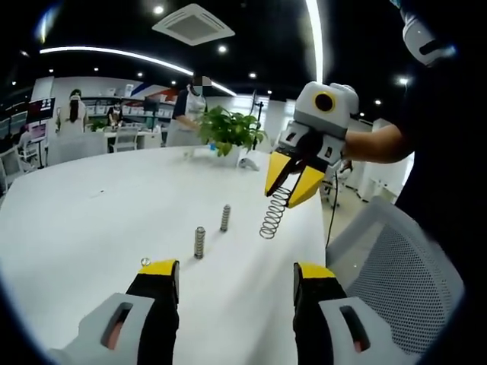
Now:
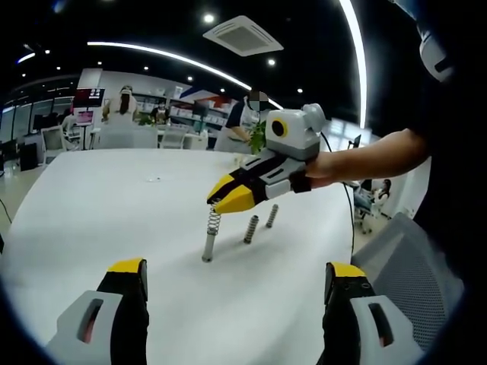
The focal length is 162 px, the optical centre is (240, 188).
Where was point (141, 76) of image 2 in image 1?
[92, 78]
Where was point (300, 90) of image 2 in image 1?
[252, 75]
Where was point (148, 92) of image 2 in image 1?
[99, 94]
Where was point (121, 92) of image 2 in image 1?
[70, 98]
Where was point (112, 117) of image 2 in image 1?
[64, 126]
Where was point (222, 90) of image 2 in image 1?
[173, 82]
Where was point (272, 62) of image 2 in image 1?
[223, 49]
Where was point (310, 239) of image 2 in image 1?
[274, 237]
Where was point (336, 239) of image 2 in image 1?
[305, 230]
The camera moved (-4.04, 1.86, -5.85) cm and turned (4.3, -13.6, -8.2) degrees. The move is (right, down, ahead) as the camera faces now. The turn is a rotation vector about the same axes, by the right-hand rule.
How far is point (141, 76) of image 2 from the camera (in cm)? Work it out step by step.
Same point in image 1: (92, 78)
Lens distortion: too large to triangulate
Depth by eye ≈ 339.3 cm
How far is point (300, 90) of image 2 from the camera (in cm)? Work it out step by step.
Same point in image 1: (252, 75)
Lens distortion: too large to triangulate
Depth by eye ≈ 386.3 cm
